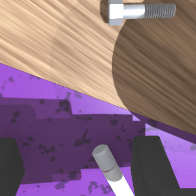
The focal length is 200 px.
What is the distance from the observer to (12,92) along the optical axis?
0.085m

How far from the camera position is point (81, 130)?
9.2 centimetres

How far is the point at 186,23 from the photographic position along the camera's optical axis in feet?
0.253

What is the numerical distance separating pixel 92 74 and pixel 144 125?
0.034 meters

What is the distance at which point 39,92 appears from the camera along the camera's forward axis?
85 millimetres

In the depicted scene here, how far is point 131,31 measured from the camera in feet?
0.255

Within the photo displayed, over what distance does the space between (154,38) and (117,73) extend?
0.020m

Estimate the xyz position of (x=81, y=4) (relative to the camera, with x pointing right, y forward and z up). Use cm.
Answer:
(-0.6, 7.4, 3.5)

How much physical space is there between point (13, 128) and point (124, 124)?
0.051m

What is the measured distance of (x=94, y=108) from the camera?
0.088m

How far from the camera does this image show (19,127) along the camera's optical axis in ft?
0.298

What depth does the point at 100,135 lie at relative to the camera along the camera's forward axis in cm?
9.3

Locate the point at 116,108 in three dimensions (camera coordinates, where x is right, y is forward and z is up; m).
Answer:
(0.008, 0.088, -0.005)

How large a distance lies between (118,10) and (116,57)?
19mm
